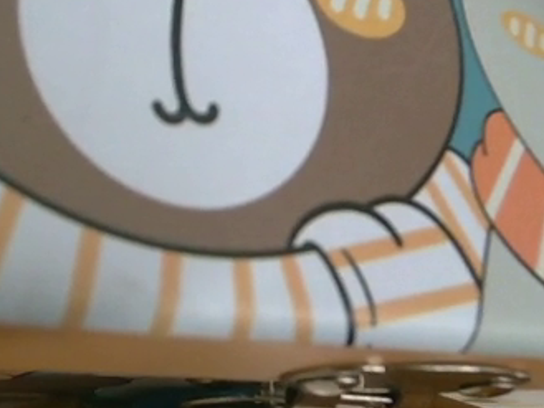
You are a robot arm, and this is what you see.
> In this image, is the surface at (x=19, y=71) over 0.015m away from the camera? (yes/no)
yes
